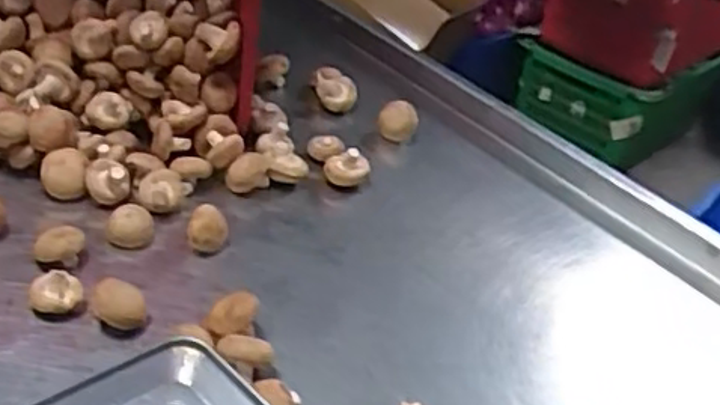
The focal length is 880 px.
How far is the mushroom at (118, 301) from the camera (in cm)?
78.1
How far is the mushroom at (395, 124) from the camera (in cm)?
107.8
